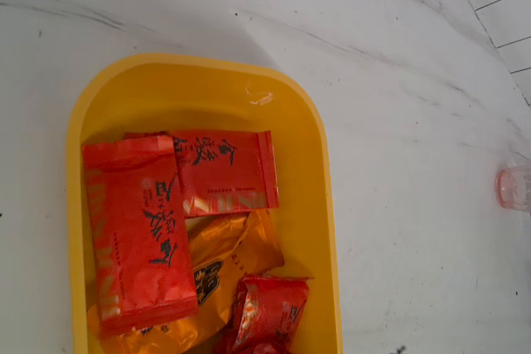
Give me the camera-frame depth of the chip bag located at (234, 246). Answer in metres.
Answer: It's about 0.256 m away.
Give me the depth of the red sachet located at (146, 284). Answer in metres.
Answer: It's about 0.208 m away.
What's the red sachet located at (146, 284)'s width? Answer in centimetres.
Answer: roughly 5.1 cm
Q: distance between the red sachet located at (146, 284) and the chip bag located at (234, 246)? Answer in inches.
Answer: I'd say 2.7 in.
